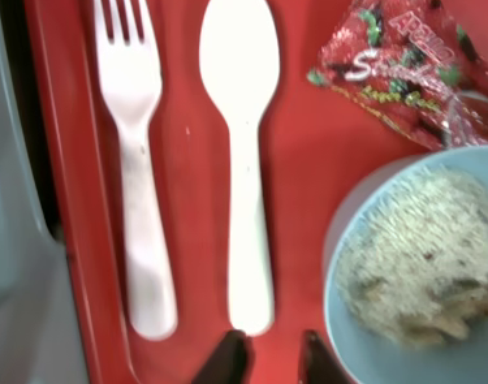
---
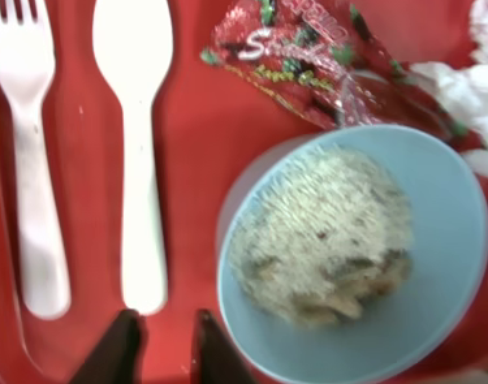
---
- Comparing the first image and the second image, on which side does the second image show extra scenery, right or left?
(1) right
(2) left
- (1)
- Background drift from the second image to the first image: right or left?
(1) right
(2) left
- (1)
